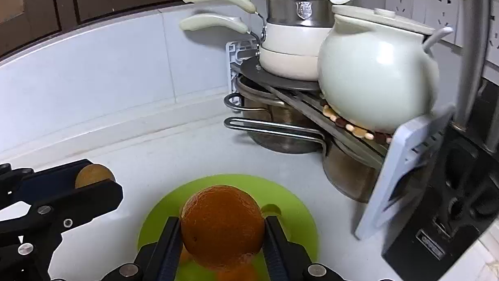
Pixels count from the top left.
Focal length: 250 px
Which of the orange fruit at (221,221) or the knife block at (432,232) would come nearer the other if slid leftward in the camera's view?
The knife block.

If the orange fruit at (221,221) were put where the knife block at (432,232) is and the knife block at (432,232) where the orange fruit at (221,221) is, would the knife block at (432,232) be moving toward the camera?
Yes.

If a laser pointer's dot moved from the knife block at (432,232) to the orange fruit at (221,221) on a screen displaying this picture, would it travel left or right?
Left.

